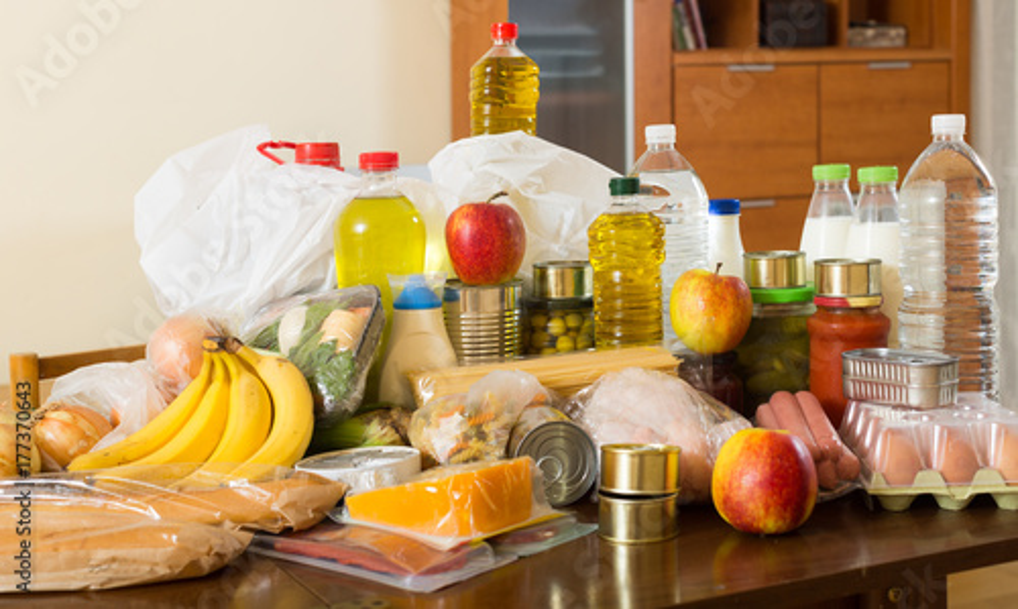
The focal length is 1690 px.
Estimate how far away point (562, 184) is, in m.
1.597
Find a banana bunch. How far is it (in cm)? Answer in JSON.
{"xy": [222, 418], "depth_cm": 126.2}
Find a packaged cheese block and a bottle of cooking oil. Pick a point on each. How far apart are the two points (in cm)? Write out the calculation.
Packaged cheese block: at (453, 500), depth ≈ 111.6 cm
Bottle of cooking oil: at (379, 233), depth ≈ 143.8 cm
Gap across the image ≈ 20.4 cm
Depth gap = 143.8 - 111.6 = 32.2 cm
Straight-line distance = sqrt(gap across the image^2 + depth gap^2) = sqrt(20.4^2 + 32.2^2) = 38.1 cm
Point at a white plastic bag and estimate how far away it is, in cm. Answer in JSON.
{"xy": [253, 225], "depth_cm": 155.9}
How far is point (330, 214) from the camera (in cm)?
148.9
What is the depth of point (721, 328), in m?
1.361
